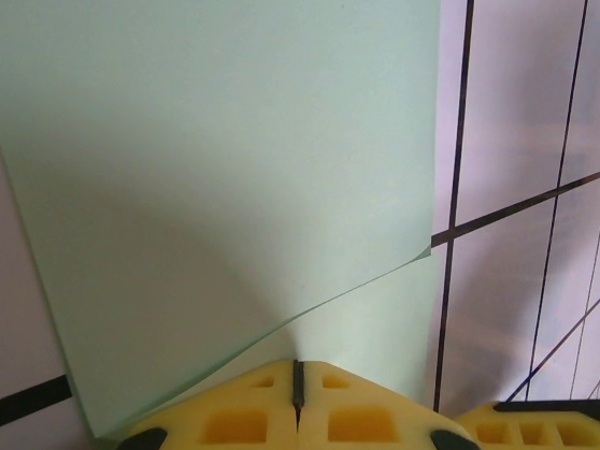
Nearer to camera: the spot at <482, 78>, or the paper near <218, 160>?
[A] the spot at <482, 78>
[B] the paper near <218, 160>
[B]
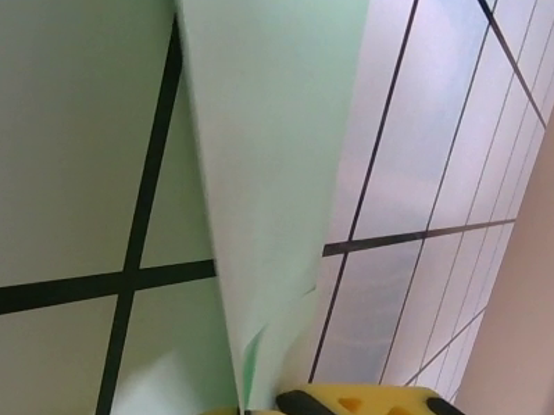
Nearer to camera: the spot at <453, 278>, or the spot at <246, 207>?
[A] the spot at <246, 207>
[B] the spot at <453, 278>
[A]
